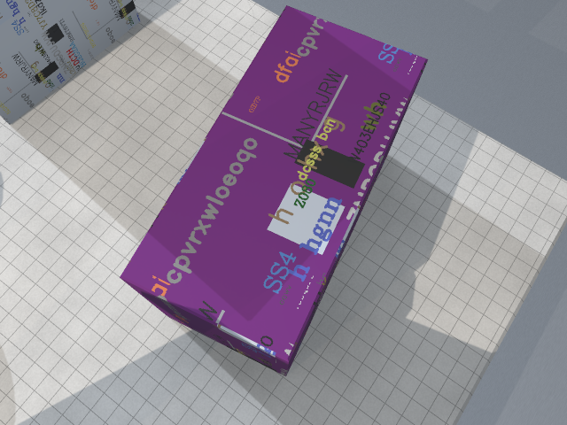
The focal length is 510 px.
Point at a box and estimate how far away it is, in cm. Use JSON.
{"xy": [276, 188], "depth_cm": 17.0}
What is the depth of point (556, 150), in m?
1.296
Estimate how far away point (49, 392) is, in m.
0.219
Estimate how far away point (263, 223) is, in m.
0.166
